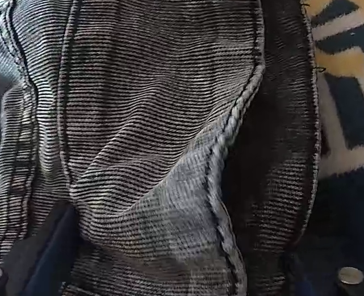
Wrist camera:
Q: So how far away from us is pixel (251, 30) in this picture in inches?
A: approx. 3.9 inches
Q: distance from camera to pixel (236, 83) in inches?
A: approx. 3.8 inches
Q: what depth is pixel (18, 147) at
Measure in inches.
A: approx. 5.0 inches
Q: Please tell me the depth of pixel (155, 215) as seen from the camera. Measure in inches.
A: approx. 3.5 inches
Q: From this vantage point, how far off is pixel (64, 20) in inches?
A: approx. 4.5 inches
